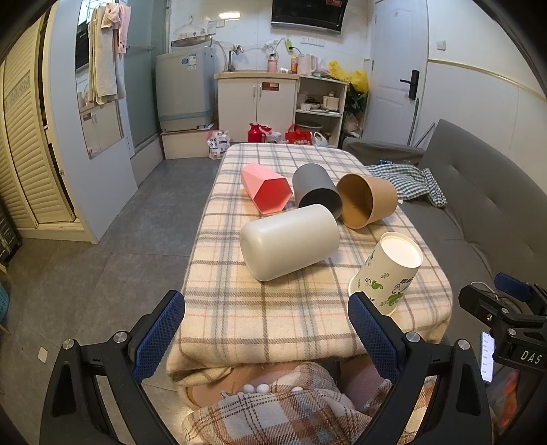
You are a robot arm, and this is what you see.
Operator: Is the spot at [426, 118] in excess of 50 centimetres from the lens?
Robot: yes
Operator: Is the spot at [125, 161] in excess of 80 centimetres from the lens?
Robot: yes
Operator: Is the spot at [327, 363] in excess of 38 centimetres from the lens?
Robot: no
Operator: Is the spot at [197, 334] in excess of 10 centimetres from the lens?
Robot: yes
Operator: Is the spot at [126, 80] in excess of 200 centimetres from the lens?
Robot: no
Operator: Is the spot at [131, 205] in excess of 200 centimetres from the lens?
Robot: no
